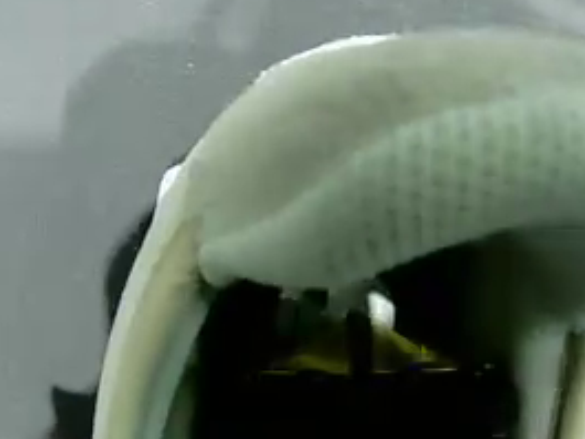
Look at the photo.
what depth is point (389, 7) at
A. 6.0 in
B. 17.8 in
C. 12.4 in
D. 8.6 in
A

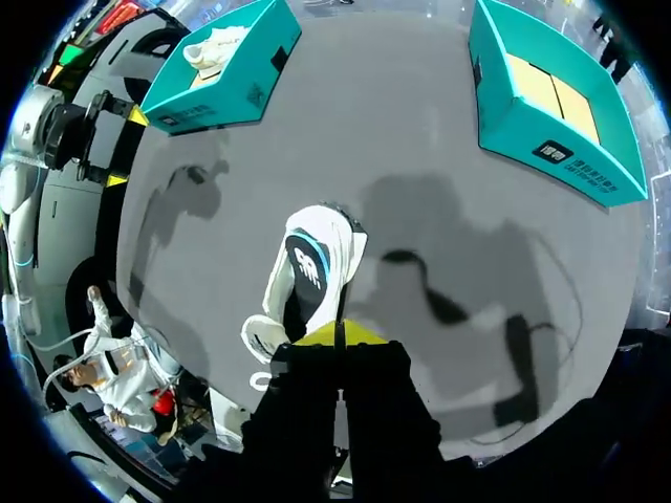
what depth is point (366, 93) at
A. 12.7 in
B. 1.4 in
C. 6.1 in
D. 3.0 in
A

